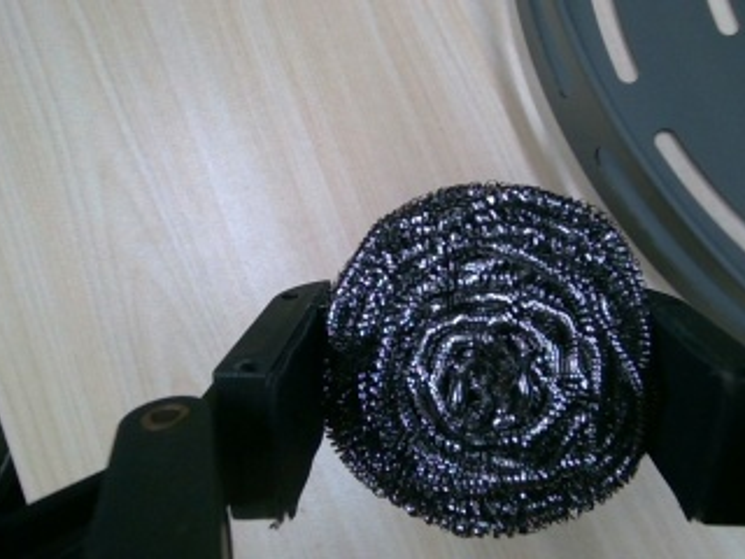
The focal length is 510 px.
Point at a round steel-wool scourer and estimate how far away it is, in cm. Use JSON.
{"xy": [487, 399], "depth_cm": 6.5}
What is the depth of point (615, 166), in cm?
17.0
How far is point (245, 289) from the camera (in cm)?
18.8
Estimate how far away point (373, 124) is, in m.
0.190
